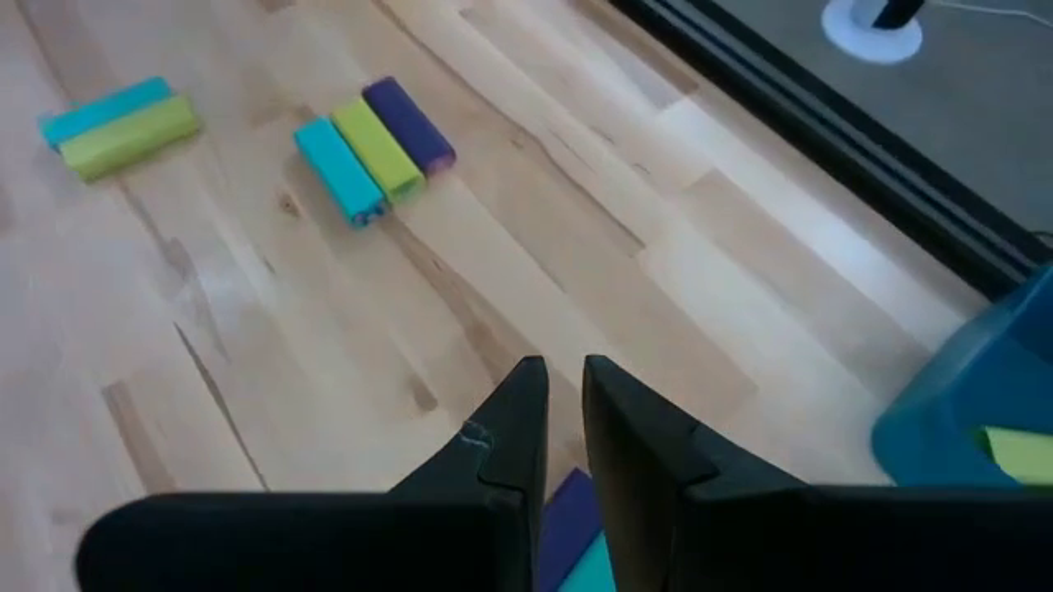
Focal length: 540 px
how far is the green block near [1022, 449] from the adjacent cyan block near [356, 191] in real life
Use millimeters. Leave out the unit.
354
Estimate the yellow-green block near [134, 137]'s real width, not how big it looks in the image. Use millimeters. Leave out the unit.
27
Depth of the yellow-green block near [134, 137] from the viewer? Use millimeters. Leave out the unit.
322
